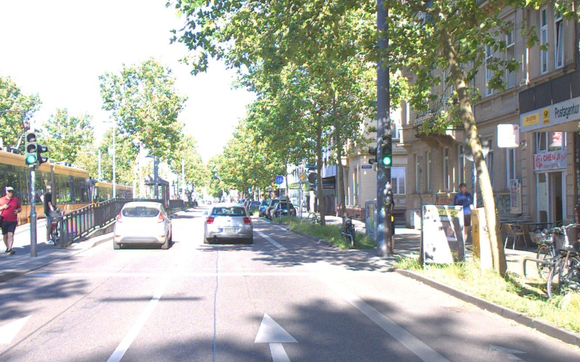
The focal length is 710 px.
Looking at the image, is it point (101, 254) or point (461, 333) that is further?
point (101, 254)

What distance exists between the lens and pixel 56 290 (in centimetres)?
1223

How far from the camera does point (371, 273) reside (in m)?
15.3

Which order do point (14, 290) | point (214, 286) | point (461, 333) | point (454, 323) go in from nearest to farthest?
1. point (461, 333)
2. point (454, 323)
3. point (14, 290)
4. point (214, 286)

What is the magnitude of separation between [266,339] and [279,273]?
7488mm

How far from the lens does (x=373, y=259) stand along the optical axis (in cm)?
1890

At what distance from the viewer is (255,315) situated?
9640 mm

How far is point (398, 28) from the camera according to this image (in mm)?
16277

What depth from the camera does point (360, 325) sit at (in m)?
8.85

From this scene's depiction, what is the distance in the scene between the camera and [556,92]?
1775 centimetres

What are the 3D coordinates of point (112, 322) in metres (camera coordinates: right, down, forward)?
(-2.24, 1.70, 8.98)

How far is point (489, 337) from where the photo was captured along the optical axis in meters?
8.00

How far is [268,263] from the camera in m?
18.2

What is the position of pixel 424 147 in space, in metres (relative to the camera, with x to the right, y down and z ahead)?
(6.72, -1.61, 35.72)

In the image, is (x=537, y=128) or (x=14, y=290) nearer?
(x=14, y=290)

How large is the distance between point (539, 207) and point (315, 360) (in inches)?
711

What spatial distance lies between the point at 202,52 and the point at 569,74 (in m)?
12.0

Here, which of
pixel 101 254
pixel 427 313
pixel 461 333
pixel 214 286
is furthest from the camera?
pixel 101 254

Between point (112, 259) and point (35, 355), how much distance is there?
12.4m

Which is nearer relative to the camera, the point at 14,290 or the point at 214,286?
the point at 14,290

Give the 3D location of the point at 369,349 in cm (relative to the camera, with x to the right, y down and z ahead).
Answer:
(82, 167, 737)

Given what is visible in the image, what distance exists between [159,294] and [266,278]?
10.3 ft

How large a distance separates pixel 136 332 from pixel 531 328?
4.70 meters
